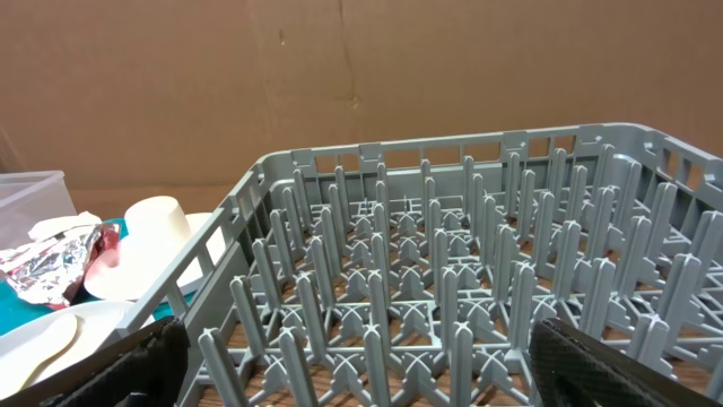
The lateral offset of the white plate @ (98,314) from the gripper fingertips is 26.9 cm to the left.
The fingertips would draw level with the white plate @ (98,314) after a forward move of 21.8 cm.
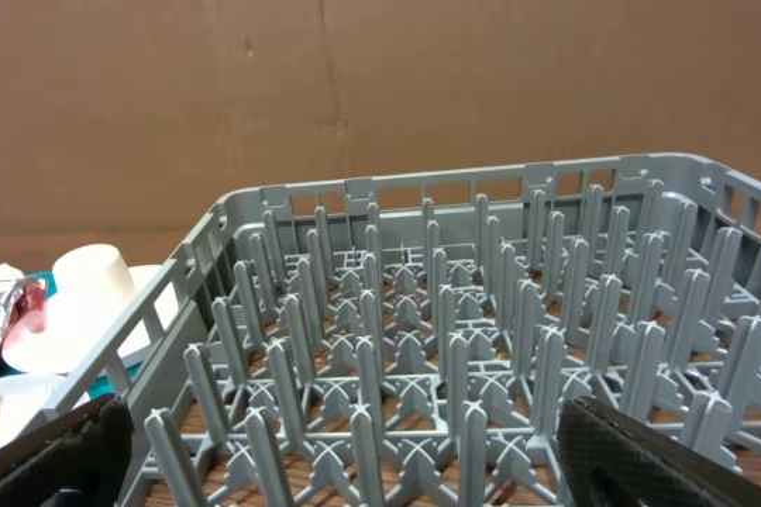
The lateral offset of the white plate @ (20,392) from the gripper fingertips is 26.9 cm to the left.
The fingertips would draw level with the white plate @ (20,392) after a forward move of 21.8 cm.
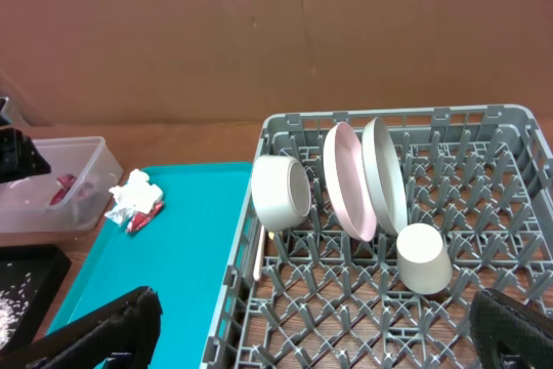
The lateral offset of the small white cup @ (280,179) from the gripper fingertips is 4.9 cm to the left.
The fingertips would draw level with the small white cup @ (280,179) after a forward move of 34.0 cm.
